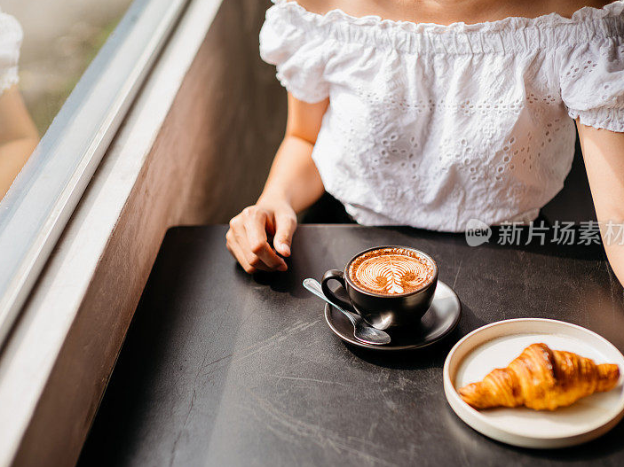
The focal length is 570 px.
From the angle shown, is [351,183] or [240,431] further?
[351,183]

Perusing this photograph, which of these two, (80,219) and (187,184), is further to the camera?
(187,184)

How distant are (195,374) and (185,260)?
1.06ft

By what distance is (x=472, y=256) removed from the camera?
1070 millimetres

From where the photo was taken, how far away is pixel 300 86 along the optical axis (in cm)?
134

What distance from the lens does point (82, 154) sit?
3.58 feet

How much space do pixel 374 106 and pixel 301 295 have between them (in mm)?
470

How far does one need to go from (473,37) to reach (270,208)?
0.54 metres

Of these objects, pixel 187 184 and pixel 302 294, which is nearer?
pixel 302 294

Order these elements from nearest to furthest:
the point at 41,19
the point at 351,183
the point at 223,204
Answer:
the point at 41,19 → the point at 351,183 → the point at 223,204

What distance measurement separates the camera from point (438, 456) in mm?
704

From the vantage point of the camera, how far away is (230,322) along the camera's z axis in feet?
3.17

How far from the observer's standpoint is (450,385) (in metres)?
0.76

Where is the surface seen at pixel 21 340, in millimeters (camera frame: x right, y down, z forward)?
(-397, 147, 780)

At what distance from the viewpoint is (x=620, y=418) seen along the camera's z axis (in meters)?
0.72

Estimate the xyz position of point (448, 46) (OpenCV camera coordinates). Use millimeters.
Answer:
(281, -385, 1177)

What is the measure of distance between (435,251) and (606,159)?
0.35 metres

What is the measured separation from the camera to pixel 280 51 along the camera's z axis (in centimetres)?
131

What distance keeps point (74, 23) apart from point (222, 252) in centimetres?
64

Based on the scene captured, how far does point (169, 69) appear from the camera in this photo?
4.74 ft

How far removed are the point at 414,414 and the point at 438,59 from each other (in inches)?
29.5

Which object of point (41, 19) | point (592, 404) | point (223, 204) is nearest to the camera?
point (592, 404)

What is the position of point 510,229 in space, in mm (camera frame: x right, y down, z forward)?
(393, -7, 1133)
